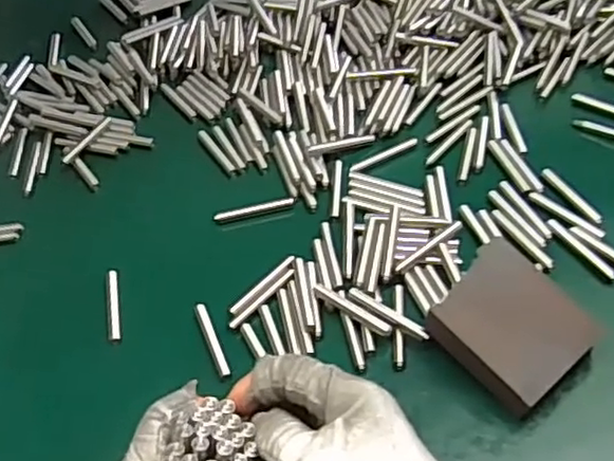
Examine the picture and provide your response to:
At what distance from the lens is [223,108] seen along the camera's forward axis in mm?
597

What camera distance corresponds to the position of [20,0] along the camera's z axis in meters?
0.771

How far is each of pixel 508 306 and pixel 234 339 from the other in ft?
0.553

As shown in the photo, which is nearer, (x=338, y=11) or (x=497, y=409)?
(x=497, y=409)

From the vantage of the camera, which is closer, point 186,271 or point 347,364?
point 347,364

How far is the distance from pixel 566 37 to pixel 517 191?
187mm

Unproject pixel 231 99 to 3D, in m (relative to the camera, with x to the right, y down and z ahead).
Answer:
(-0.064, -0.112, 0.601)

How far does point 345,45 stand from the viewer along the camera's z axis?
63.3cm

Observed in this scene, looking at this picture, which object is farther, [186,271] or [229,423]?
[186,271]

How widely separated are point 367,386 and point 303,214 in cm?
21.0

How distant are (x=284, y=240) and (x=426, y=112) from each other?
0.169 m

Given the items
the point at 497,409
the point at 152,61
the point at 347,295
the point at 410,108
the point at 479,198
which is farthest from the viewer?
the point at 152,61

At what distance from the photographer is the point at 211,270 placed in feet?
1.582

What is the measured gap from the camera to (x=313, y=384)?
31.9cm

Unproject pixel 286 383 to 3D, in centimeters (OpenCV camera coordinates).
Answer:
(-0.9, 7.1, 32.4)

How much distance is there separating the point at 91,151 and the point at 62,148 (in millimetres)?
27

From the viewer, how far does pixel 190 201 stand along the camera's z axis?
0.532 meters

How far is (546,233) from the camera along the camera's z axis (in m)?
0.467

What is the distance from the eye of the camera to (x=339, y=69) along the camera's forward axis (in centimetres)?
61.3

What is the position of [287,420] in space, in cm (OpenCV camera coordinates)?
(-0.9, 8.7, 32.2)

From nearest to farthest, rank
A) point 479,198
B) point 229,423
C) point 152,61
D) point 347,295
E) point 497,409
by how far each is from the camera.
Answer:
point 229,423 → point 497,409 → point 347,295 → point 479,198 → point 152,61

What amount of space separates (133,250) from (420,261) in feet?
0.667

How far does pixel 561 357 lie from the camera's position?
38.3cm
